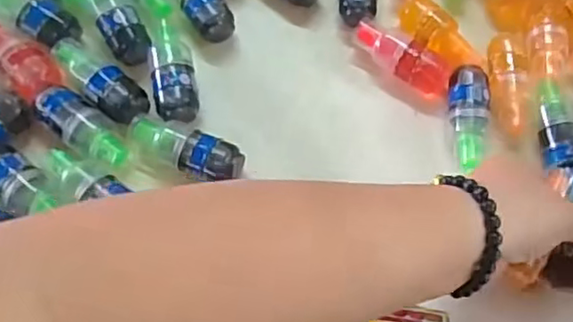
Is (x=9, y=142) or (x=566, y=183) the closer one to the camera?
(x=566, y=183)

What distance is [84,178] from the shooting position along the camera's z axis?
41.6 centimetres

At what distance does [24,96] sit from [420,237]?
298 millimetres

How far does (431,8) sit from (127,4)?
22.6cm

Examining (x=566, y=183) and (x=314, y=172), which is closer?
(x=566, y=183)

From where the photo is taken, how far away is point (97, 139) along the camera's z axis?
433 millimetres

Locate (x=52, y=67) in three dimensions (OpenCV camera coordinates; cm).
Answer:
(-16.4, -6.7, 45.3)

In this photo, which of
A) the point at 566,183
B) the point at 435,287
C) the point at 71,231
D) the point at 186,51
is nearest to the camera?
the point at 71,231

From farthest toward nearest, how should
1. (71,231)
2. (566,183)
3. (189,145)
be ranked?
(189,145)
(566,183)
(71,231)

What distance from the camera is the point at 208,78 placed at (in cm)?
46.4

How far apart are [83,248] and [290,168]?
0.769 ft

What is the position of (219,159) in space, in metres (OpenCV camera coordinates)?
(-0.044, -0.002, 0.417)

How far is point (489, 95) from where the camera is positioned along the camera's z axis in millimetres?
427

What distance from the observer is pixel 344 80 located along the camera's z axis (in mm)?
463

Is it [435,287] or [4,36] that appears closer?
[435,287]

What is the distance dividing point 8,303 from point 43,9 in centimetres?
32.0

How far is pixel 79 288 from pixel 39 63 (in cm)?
29.6

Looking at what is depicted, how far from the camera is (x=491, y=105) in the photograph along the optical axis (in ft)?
1.398

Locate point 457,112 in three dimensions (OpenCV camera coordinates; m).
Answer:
(0.122, -0.035, 0.424)

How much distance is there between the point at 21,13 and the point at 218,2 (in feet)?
0.452

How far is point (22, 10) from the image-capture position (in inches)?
17.96

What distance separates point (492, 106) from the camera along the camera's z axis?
42.6 centimetres

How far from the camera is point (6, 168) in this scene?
0.421 meters
